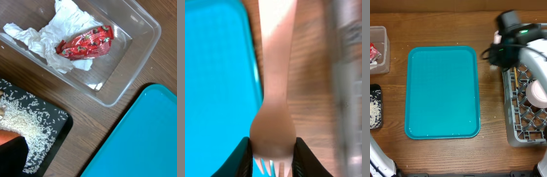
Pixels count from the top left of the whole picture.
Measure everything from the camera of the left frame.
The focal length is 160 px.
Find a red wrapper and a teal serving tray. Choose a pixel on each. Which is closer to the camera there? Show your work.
Red wrapper: at (86, 44), depth ≈ 30.5 cm
Teal serving tray: at (162, 132), depth ≈ 43.8 cm
Compare the depths: 30.5 < 43.8
Closer to the camera: red wrapper
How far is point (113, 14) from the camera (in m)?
0.351
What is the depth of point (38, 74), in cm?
34.6
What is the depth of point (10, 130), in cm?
33.6
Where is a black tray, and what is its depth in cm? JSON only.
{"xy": [53, 122], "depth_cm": 36.2}
